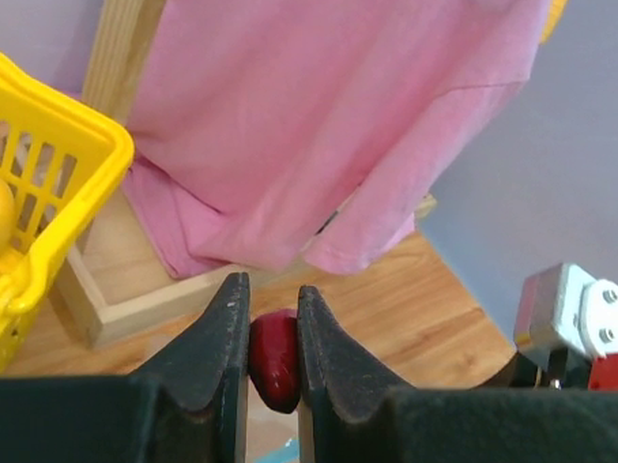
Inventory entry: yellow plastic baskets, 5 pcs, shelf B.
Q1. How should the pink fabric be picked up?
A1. Pinch a loose fold and lift it slowly so it doesn't snag on the wooden frame.

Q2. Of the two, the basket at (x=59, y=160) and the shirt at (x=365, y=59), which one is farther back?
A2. the shirt

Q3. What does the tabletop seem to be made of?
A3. The tabletop seems to be made of wood, or something with a wood-grain finish.

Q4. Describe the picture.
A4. A dark gripper holds a shiny deep red object above a wood-look table, with pink fabric draped over a wooden frame, a yellow plastic basket on the left and a partly visible red and silver device on the right.

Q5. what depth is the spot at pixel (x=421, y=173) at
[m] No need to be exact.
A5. 0.40 metres

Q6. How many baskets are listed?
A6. 5 pcs

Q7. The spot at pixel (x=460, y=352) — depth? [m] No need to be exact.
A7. 0.73 metres

